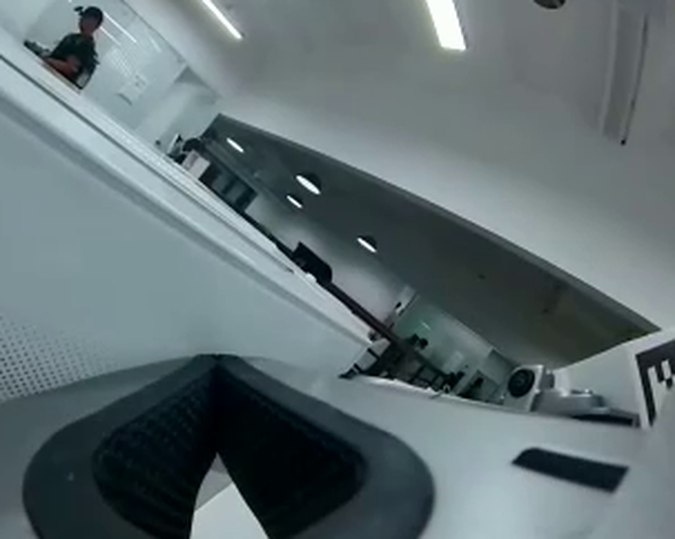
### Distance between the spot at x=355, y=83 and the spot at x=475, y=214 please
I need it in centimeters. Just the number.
227.1

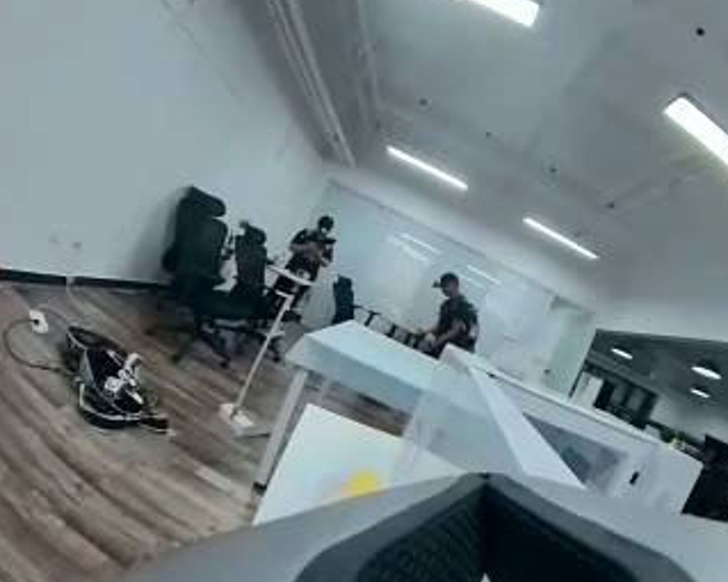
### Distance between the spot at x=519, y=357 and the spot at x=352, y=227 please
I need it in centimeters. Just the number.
548.3

